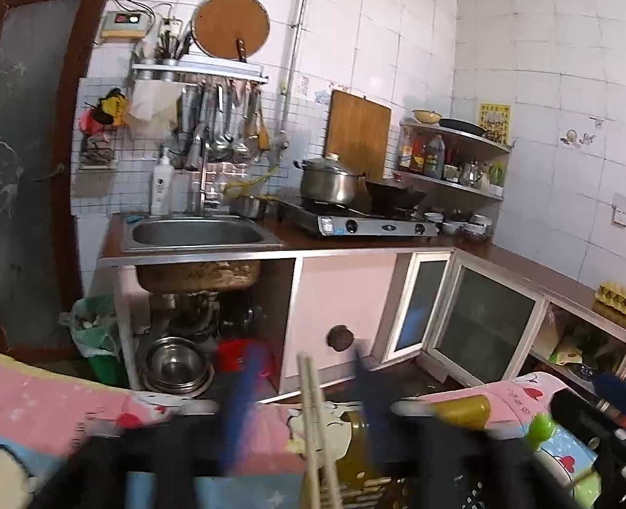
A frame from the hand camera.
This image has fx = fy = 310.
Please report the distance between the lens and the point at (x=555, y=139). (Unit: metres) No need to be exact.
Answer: 1.4
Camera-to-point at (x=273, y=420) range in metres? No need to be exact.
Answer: 0.3
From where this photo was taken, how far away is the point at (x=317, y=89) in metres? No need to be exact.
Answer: 1.5
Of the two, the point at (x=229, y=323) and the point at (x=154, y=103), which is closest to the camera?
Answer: point at (x=154, y=103)
